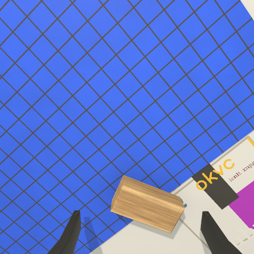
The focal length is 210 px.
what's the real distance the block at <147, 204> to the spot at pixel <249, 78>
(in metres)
around 0.111 m
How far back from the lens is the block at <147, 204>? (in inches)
around 5.7 in
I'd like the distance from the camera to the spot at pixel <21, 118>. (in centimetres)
around 14.8 cm
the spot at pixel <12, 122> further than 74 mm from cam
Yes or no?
yes
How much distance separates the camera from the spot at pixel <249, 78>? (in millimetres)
around 140 mm
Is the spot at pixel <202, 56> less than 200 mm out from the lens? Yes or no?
yes
